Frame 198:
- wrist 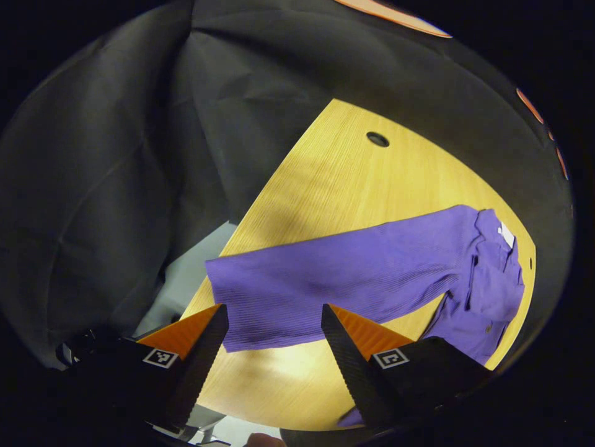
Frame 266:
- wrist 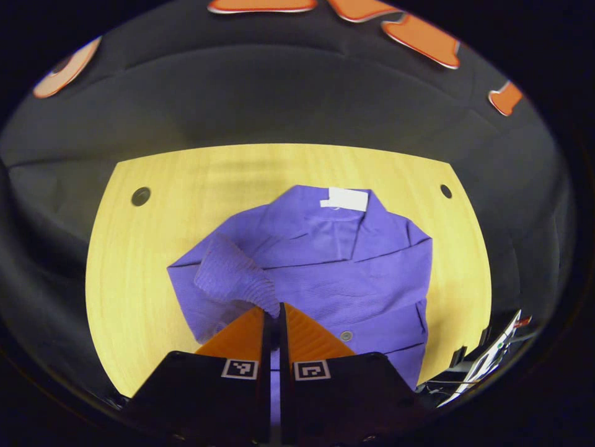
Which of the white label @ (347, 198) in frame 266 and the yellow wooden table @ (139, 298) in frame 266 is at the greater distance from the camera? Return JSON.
{"result": "white label"}
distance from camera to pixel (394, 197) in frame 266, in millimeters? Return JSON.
{"result_mm": 466}
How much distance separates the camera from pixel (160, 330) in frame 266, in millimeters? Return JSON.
{"result_mm": 250}
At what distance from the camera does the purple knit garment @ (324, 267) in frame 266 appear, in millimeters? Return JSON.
{"result_mm": 349}
